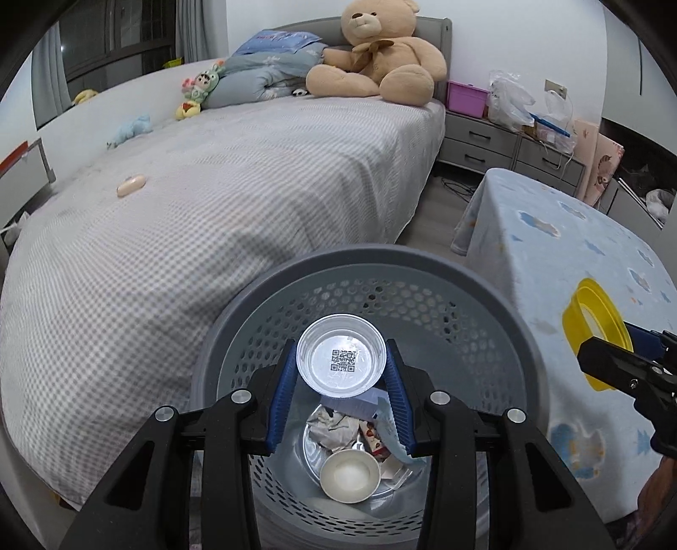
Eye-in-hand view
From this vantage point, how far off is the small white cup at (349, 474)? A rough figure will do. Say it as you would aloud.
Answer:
twenty-six centimetres
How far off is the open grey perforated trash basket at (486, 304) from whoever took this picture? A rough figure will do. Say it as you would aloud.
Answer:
twenty-one centimetres
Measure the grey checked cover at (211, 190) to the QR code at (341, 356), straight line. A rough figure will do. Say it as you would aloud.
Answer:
twenty-three centimetres
